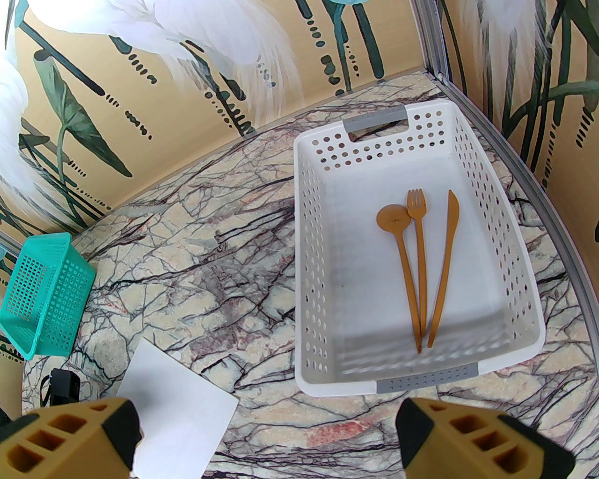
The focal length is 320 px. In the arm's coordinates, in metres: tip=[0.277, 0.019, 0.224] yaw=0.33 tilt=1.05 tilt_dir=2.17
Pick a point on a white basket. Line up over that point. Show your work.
White basket: pixel (323, 262)
Where the gripper would land: (356, 396)
Gap right in the picture ≈ -0.037 m
Gap up in the picture ≈ 0.149 m
Picture right, in the arm's axes = (cos(yaw), sin(yaw)) = (cos(0.33), sin(0.33)) = (0.946, 0.324)
Picture up, in the arm's axes = (-sin(yaw), cos(yaw)) = (-0.324, 0.946)
Move = gap right × picture right + gap up × picture up = -0.037 × (0.946, 0.324) + 0.149 × (-0.324, 0.946) = (-0.083, 0.129) m
Target = tip + move = (0.277, 0.019) + (-0.083, 0.129) = (0.194, 0.148) m
Distance to move = √((-0.083)² + 0.129²) = 0.153 m
Already lined up (within 0.02 m)? 0.153 ≥ 0.02, so no
